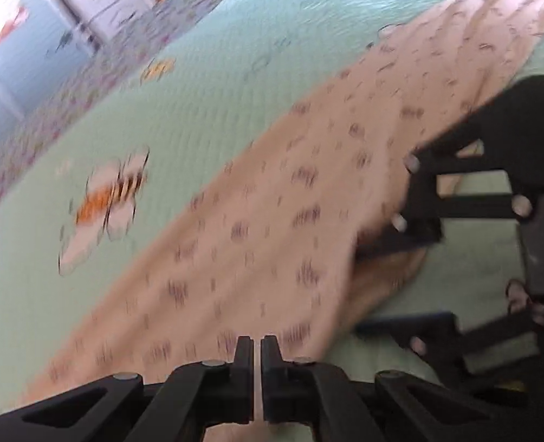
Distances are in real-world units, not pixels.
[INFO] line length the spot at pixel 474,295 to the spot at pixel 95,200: 412 millimeters
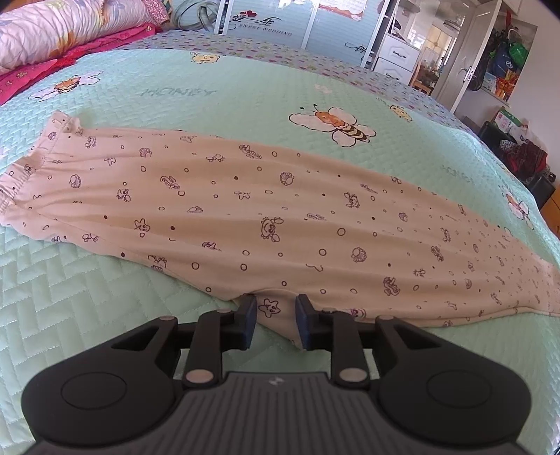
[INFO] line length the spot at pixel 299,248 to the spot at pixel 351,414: 144 millimeters
